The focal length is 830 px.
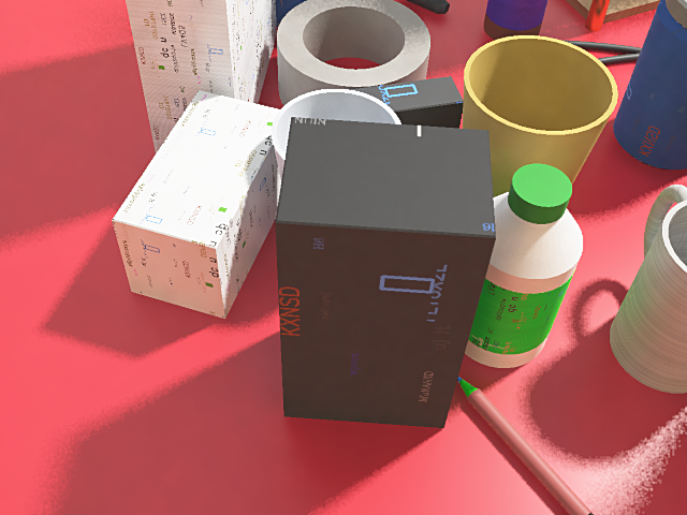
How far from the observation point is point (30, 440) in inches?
18.01

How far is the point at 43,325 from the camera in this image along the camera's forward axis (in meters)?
0.51

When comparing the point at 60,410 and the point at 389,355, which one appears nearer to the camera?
the point at 389,355

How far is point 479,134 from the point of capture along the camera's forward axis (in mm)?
378

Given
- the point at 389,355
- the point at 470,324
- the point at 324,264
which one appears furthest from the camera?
the point at 389,355

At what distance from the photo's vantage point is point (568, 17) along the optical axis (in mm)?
722

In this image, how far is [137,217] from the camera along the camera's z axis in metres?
0.47

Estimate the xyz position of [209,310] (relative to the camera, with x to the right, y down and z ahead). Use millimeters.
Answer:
(-82, 32, 509)

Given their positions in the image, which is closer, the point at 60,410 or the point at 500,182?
the point at 60,410

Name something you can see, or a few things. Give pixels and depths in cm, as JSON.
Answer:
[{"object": "box", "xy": [380, 267], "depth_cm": 36.0}, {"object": "cup", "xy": [537, 101], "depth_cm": 54.4}, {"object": "mug", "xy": [657, 300], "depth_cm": 44.9}]

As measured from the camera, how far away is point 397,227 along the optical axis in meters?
0.34

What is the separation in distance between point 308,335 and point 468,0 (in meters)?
0.44

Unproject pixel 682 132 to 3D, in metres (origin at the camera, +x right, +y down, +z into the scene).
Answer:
(0.233, -0.086, 0.572)

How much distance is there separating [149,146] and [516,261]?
30.2cm

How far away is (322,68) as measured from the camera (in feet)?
1.94

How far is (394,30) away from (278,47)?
0.307ft

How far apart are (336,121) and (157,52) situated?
194 mm

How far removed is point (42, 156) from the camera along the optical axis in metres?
0.59
